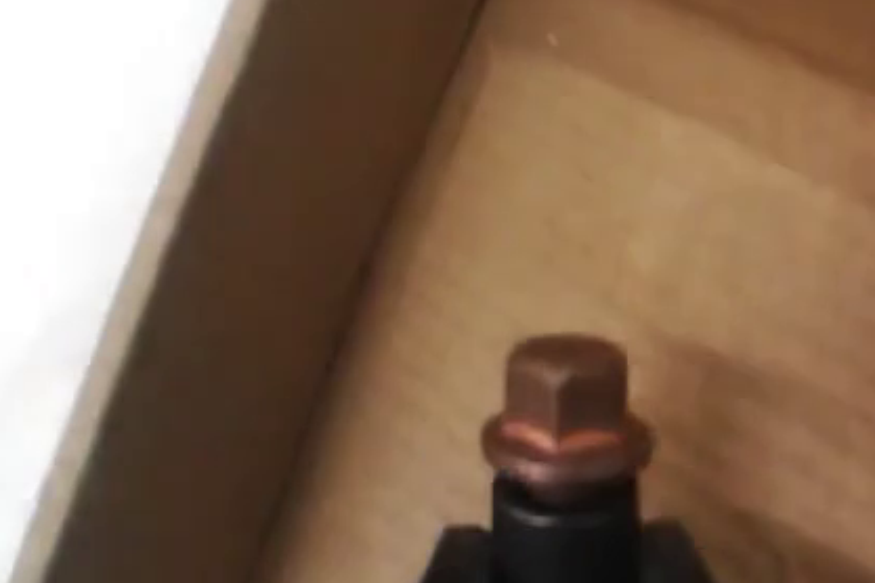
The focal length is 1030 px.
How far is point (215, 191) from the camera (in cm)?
12.9
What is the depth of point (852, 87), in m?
0.148
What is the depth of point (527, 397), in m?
0.102
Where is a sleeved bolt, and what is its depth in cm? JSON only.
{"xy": [565, 405], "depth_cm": 10.0}
